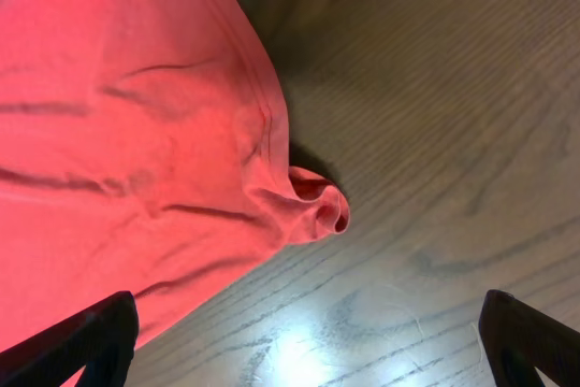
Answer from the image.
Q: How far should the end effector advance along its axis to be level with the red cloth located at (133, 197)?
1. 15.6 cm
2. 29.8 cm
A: 1
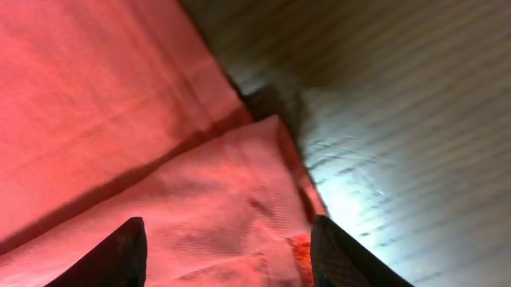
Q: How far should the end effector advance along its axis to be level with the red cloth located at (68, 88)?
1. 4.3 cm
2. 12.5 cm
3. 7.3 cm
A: 1
